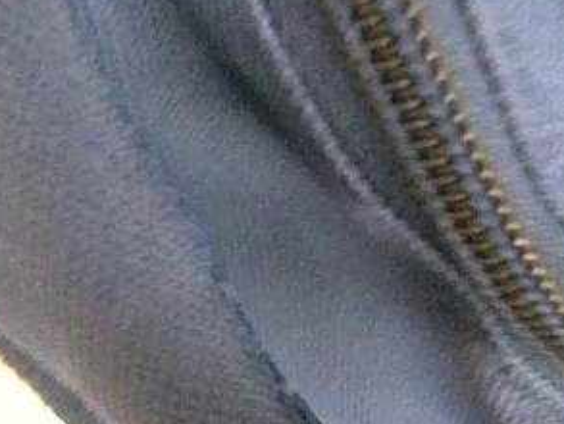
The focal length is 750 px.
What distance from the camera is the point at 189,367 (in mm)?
69

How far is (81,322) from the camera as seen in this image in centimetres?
7.1

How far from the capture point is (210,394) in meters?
0.068

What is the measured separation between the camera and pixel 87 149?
0.229ft

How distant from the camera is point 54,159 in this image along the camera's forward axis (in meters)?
0.070

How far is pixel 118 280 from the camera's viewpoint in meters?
0.070

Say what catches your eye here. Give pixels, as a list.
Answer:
- closed zip (470,197)
